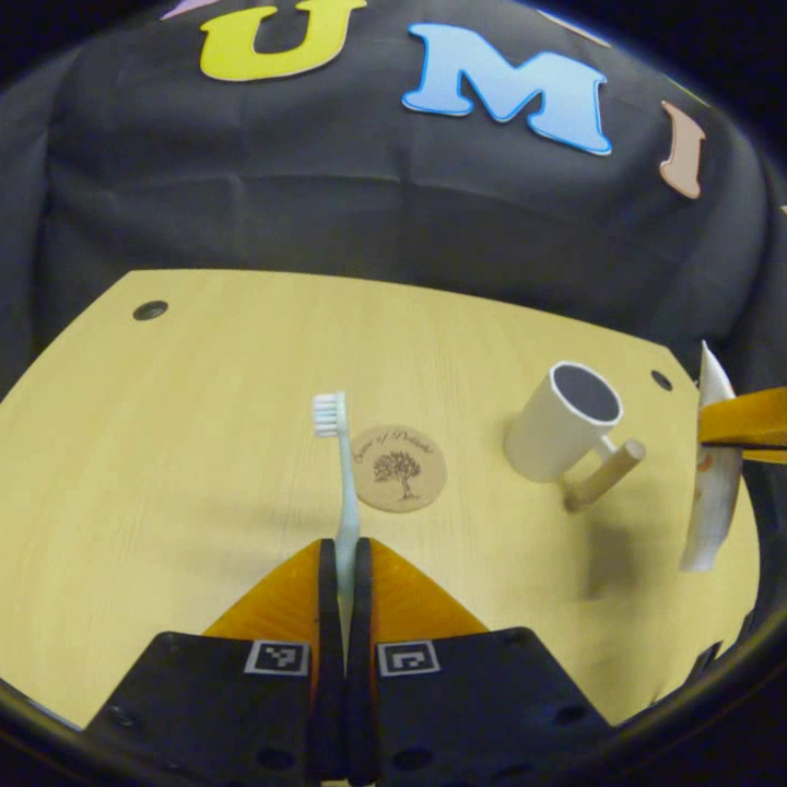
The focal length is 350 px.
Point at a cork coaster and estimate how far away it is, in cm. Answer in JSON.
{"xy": [401, 471], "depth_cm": 33.0}
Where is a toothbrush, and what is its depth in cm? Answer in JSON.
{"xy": [328, 402], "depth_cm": 16.6}
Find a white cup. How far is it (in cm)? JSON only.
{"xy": [571, 413], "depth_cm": 26.5}
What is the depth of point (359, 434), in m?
0.361
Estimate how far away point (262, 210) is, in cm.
60.0
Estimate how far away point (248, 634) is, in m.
0.075
